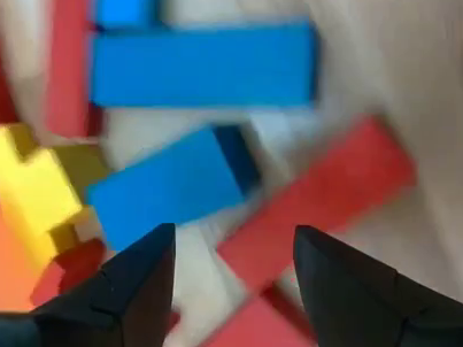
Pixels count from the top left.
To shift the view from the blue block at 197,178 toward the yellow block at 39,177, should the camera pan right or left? left
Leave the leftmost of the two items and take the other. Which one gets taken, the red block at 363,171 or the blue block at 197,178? the red block
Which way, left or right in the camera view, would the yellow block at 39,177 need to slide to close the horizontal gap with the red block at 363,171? right
